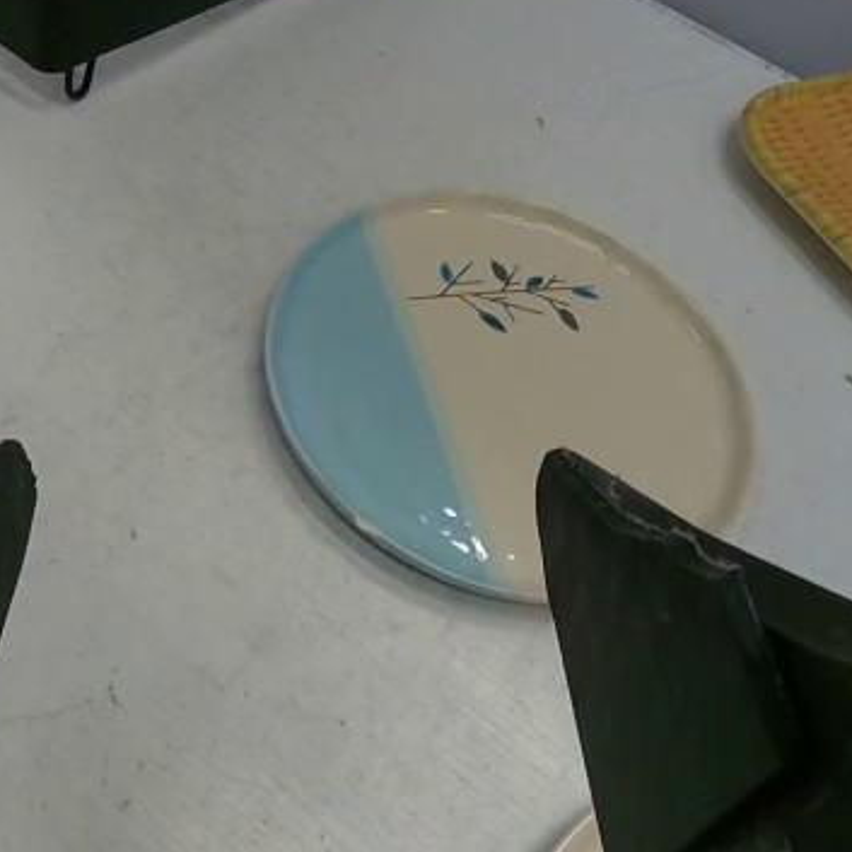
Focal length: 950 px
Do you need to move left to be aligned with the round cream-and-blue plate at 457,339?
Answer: no
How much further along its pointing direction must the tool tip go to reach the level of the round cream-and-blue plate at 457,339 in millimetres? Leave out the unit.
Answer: 183
